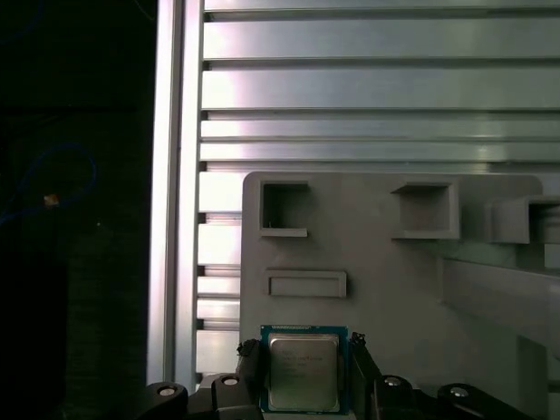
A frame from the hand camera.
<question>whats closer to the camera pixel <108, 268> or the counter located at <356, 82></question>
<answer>The counter located at <356, 82>, I think.</answer>
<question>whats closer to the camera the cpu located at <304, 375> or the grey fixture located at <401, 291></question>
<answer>The cpu, I think.</answer>
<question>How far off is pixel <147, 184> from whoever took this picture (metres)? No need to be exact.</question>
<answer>Close to 1.17 metres.</answer>
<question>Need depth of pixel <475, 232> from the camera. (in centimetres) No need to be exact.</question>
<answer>The depth is 26 centimetres.</answer>
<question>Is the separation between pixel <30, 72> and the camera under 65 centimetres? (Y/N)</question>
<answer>N.</answer>
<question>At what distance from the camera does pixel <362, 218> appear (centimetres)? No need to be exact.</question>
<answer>It's about 26 centimetres away.</answer>
